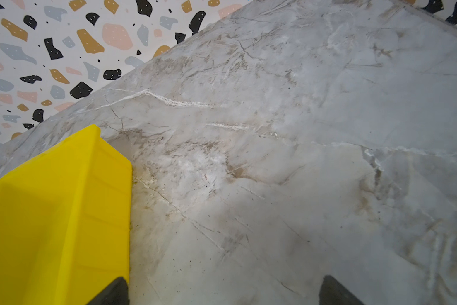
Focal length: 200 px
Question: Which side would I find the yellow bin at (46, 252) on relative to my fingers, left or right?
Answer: left

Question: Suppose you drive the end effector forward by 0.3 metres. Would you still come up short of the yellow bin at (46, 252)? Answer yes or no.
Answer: No.

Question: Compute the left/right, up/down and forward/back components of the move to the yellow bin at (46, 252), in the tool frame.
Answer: Left by 0.256 metres, then down by 0.136 metres, then forward by 0.148 metres.

